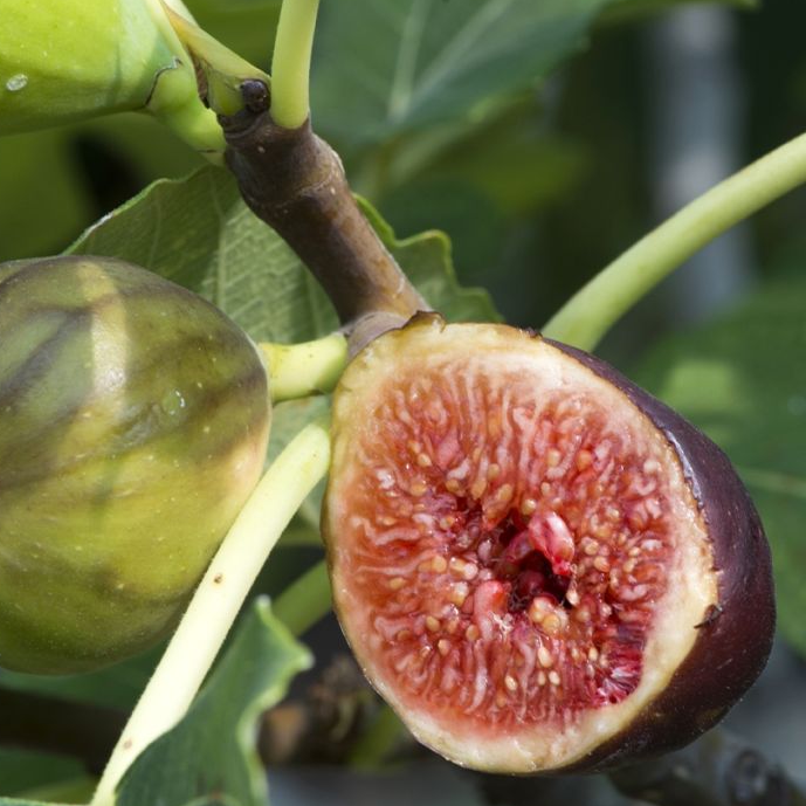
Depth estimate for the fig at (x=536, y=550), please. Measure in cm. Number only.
32.2
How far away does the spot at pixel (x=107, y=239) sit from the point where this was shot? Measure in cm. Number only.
31.7
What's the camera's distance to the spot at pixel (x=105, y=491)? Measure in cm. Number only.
28.0
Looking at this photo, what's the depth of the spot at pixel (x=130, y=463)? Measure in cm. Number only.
28.1
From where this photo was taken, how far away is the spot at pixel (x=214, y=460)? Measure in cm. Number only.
28.8
